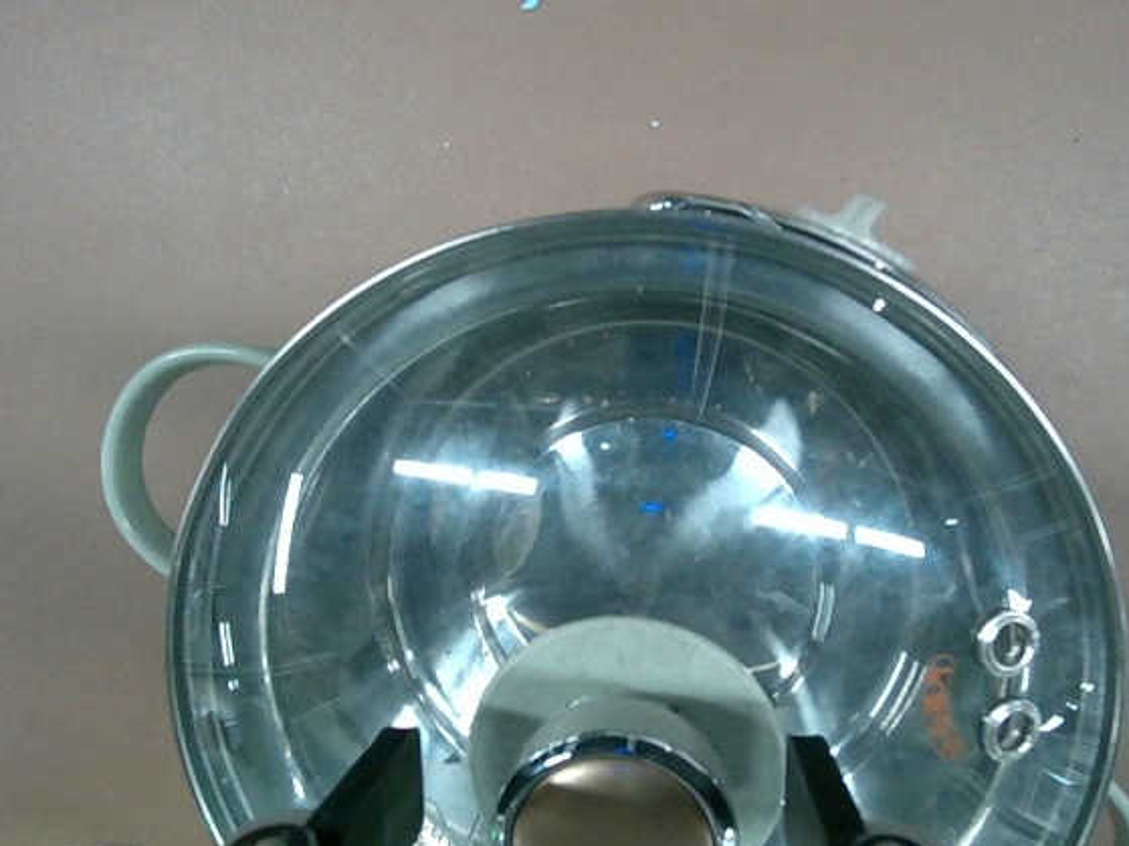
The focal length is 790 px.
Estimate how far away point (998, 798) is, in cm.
19.5
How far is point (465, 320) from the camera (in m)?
0.18
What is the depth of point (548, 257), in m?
0.17
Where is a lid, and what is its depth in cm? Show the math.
Position in the image: (697, 418)
Endpoints: (172, 643), (1103, 542)
Span in pixels = √((1103 − 172)² + (643 − 542)²) = 936 px
True span ≈ 22.9 cm
Distance from the camera = focal length × true span / span in pixels = 790 × 22.9 / 936 = 19.3 cm
